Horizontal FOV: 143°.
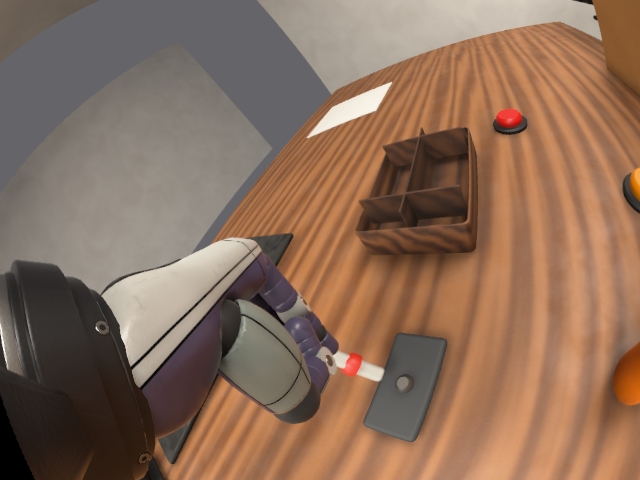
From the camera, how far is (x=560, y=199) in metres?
0.229

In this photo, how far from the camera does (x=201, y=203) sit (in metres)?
3.820

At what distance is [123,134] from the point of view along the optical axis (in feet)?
9.228

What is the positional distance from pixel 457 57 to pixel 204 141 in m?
4.097

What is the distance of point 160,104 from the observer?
321.1 cm

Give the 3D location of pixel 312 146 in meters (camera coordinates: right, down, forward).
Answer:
(-0.028, -0.344, 0.903)

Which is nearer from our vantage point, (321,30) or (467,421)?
(467,421)

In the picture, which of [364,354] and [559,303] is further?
[364,354]

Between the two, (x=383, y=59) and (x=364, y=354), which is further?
(x=383, y=59)

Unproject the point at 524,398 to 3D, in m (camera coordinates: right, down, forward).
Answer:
(0.182, 0.141, 0.146)

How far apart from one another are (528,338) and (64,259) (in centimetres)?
411.6

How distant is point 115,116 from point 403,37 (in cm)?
407.8

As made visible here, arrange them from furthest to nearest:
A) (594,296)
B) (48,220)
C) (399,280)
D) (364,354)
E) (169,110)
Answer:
(169,110) > (48,220) > (399,280) > (364,354) > (594,296)

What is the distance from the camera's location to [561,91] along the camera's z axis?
31.5 centimetres

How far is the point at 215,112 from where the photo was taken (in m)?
3.975

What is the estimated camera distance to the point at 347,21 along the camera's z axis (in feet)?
7.384

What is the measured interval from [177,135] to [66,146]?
6.067 feet

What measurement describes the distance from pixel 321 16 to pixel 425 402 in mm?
3548

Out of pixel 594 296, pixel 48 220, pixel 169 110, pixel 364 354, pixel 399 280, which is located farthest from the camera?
pixel 169 110

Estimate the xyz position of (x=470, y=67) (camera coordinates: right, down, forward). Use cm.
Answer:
(50.9, -58.4, 62.6)

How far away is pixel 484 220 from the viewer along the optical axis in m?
0.295

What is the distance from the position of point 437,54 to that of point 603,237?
3.879 ft

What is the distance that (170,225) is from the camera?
3.426m
